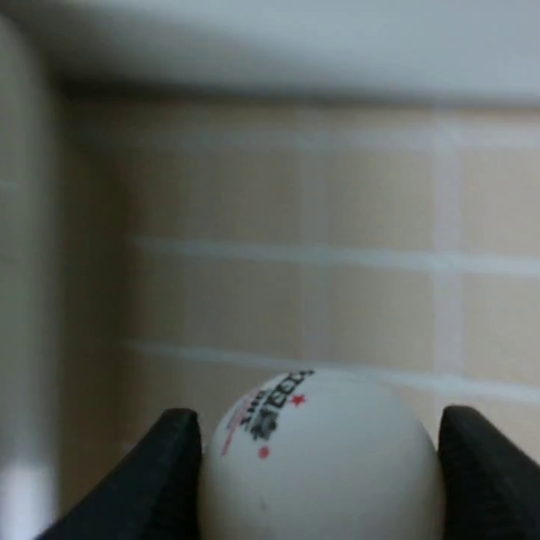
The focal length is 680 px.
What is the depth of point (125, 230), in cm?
27.7
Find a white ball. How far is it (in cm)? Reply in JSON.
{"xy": [322, 469], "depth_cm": 9.2}
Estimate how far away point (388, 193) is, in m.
0.238
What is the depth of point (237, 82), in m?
0.245
